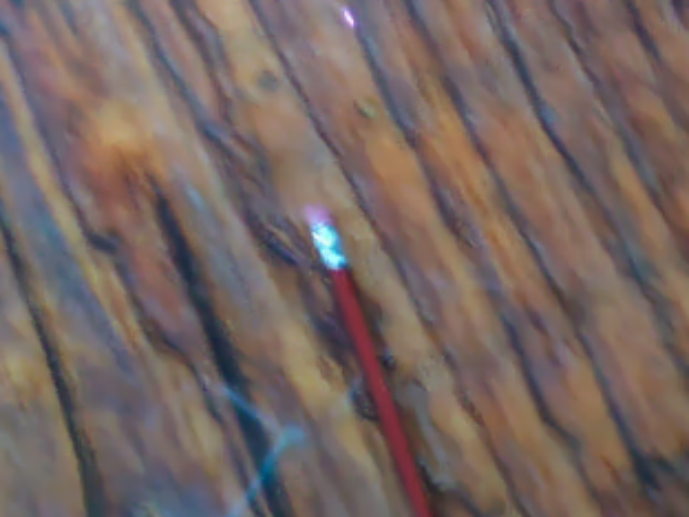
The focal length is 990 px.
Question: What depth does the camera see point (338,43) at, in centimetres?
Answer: About 33.5 centimetres from the camera.

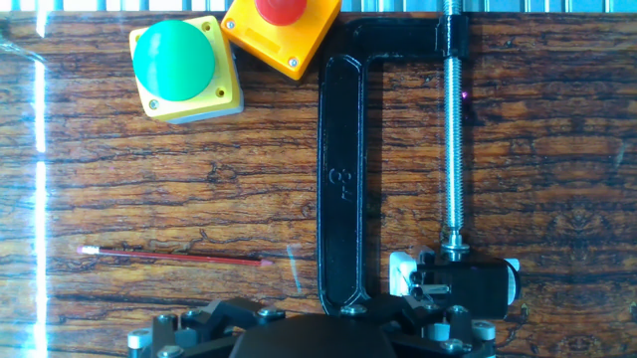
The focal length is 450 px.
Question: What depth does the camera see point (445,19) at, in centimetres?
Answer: About 41.3 centimetres from the camera.

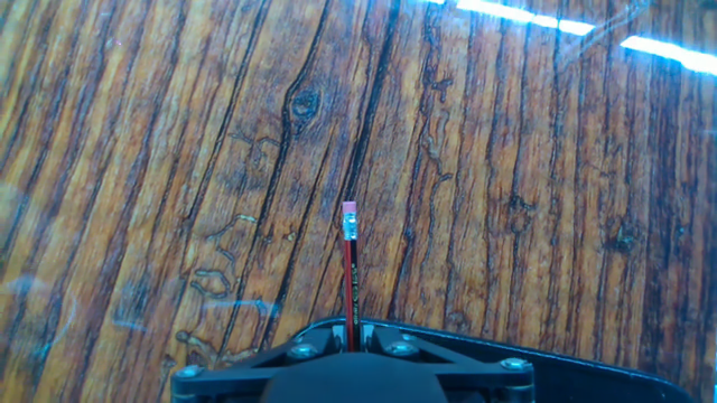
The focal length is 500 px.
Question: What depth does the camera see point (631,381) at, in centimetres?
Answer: About 34.1 centimetres from the camera.

